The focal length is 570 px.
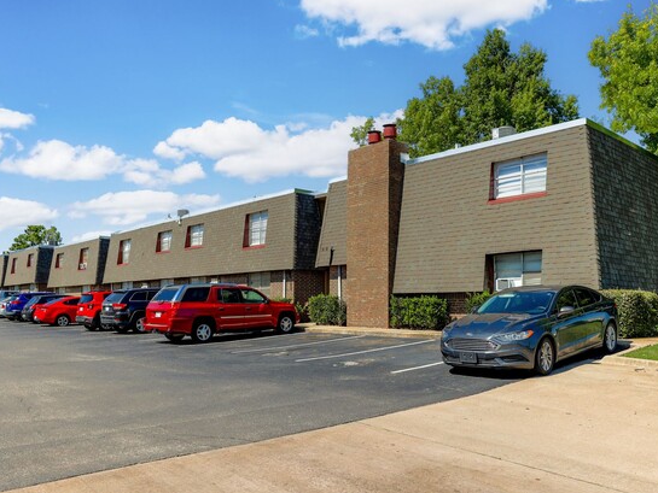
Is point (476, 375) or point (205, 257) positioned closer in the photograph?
point (476, 375)

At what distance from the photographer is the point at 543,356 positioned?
10.1 m

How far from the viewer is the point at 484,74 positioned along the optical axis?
143ft

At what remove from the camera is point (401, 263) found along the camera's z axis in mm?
20398

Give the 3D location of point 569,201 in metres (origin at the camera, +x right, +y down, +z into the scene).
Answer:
(6.85, -1.27, 16.15)

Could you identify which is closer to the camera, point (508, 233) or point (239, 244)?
point (508, 233)

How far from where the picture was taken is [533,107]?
40.5 metres

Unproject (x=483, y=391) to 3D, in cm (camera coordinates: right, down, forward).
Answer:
(246, 230, 899)

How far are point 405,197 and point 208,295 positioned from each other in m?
8.05

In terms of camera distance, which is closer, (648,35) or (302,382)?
(302,382)

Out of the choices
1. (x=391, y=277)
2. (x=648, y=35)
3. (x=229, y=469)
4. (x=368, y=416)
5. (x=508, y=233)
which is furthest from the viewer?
(x=648, y=35)

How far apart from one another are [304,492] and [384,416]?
286 centimetres

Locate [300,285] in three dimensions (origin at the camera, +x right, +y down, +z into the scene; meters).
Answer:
(-1.34, 1.79, 26.26)

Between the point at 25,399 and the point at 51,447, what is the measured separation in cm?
330

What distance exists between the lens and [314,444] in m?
6.06

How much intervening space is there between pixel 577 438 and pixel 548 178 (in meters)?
11.9

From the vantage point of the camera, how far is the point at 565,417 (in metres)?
7.26

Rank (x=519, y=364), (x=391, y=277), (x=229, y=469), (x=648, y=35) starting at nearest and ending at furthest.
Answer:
(x=229, y=469), (x=519, y=364), (x=391, y=277), (x=648, y=35)

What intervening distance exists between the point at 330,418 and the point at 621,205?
1348cm

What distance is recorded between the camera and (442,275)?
62.0 ft

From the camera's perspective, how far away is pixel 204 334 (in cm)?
1813

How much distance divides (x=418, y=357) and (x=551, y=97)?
35.7m

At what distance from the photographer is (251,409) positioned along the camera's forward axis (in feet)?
25.7
